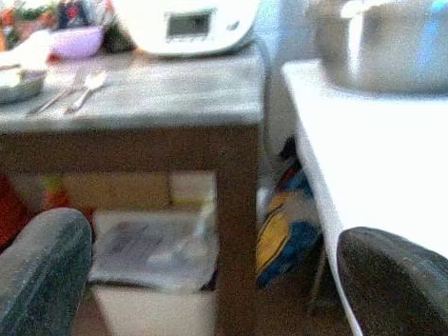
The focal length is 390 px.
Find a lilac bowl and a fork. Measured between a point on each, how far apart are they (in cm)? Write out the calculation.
Lilac bowl: pixel (81, 42), depth ≈ 93.9 cm
Fork: pixel (77, 85), depth ≈ 67.3 cm
Difference in the image plane ≈ 20.2 cm
Depth difference = 93.9 − 67.3 = 26.6 cm
Distance = √(difference in the image plane² + depth difference²) = √(20.2² + 26.6²) = 33.4 cm
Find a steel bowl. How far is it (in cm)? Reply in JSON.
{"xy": [383, 42], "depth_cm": 45.3}
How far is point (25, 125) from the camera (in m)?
0.53
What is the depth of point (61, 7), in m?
1.04
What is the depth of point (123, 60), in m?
0.89
